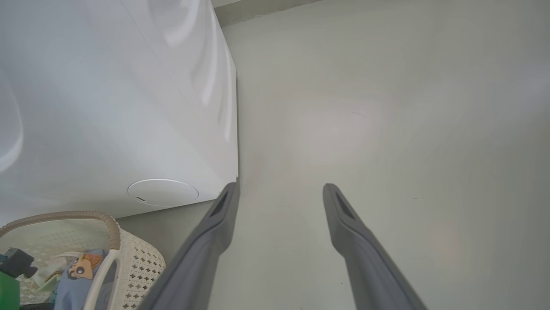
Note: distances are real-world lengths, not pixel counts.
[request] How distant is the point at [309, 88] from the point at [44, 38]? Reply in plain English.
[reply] distance from the point at [44, 38] to the point at [309, 88] is roughly 0.524 m
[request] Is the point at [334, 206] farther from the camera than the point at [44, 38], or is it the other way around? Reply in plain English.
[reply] Of the point at [334, 206] and the point at [44, 38], the one with the larger depth is the point at [44, 38].
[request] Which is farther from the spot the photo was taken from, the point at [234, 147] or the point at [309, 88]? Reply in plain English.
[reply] Depth comparison of the point at [234, 147] and the point at [309, 88]: the farther is the point at [309, 88].
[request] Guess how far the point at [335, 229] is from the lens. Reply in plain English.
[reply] The distance between the lens and the point at [335, 229] is 0.085 m.
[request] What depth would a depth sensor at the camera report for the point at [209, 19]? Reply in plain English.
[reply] In this image, the depth of the point at [209, 19] is roughly 0.469 m.
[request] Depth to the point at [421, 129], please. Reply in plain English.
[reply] From where the picture was taken, the point at [421, 129] is about 0.449 m away.
